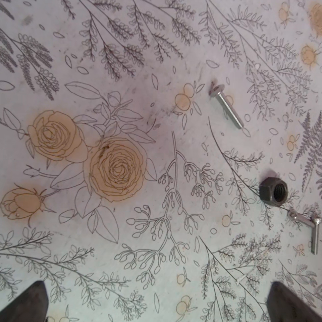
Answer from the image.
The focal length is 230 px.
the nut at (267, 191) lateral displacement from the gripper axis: right 8.8 cm
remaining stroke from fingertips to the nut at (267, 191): 9.3 cm
